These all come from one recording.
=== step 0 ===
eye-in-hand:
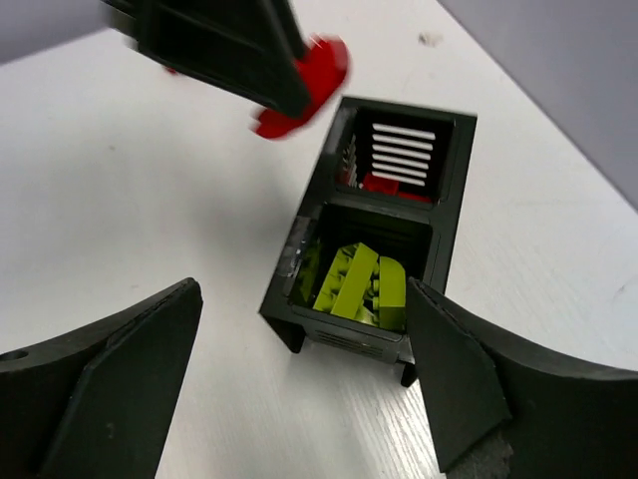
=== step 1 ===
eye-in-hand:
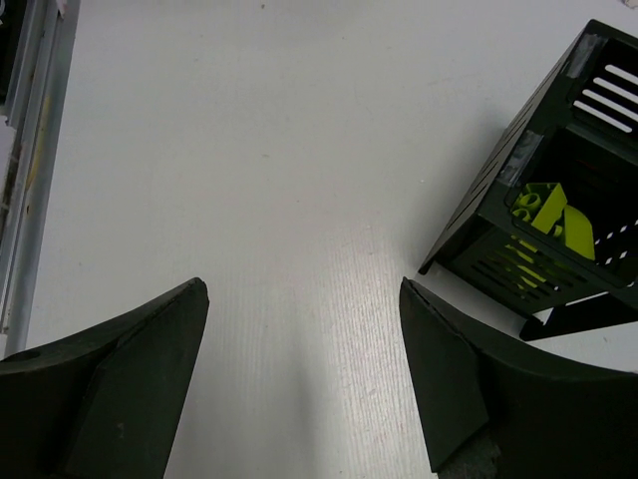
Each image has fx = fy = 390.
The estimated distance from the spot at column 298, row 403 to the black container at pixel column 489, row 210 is 20.3cm.
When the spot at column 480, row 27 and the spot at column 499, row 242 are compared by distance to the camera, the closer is the spot at column 499, row 242.
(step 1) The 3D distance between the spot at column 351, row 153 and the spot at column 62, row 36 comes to 36.7cm.
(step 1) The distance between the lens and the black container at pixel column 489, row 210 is 22.4cm.
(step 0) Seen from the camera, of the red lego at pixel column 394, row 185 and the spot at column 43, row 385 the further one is the red lego at pixel column 394, row 185.
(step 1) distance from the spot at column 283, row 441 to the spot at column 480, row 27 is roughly 47.9cm
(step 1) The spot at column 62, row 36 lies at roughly 44.7cm from the camera.
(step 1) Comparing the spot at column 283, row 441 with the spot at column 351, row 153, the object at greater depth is the spot at column 351, row 153.
